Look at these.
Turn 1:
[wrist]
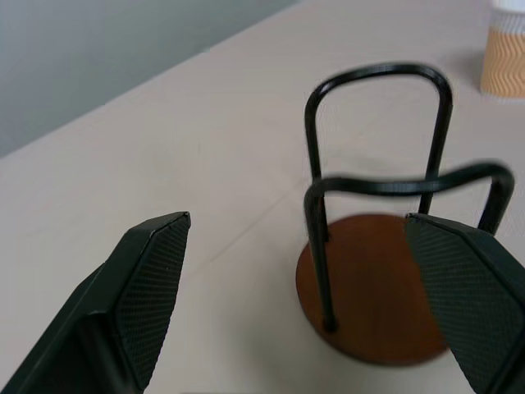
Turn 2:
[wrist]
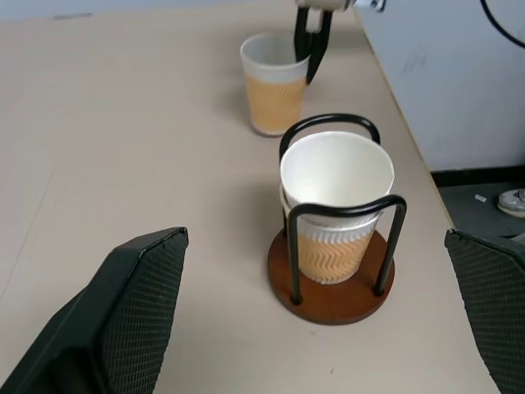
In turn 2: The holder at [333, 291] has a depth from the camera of 12in.
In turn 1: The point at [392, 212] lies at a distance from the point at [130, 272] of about 9in.
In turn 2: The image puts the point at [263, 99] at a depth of 16in.
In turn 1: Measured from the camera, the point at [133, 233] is 3in away.
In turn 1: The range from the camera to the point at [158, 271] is 3in.
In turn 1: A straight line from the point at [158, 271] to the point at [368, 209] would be 8in long.
